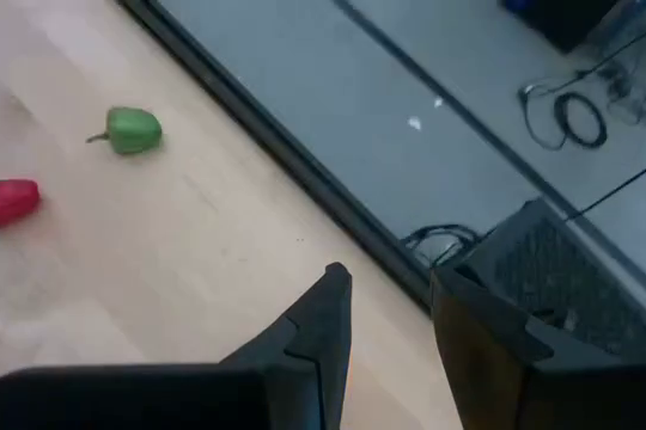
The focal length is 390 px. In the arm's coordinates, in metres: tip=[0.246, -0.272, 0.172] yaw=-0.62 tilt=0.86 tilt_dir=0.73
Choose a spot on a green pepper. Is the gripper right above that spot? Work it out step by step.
Green pepper: pixel (133, 127)
Spot straight below the gripper: (308, 358)
Error right in the image ≈ -0.137 m
Error up in the image ≈ 0.147 m
Image right, in the arm's axes = (cos(yaw), sin(yaw)) = (cos(-0.62), sin(-0.62)) = (0.814, -0.581)
Image up, in the arm's axes = (-sin(yaw), cos(yaw)) = (0.581, 0.814)
Move = error right × image right + error up × image up = -0.137 × (0.814, -0.581) + 0.147 × (0.581, 0.814) = (-0.026, 0.199) m
New position = tip + move = (0.246, -0.272) + (-0.026, 0.199) = (0.220, -0.073) m
Distance to move = √((-0.026)² + 0.199²) = 0.201 m
Lined up (within 0.02 m)? 0.201 ≥ 0.02, so no
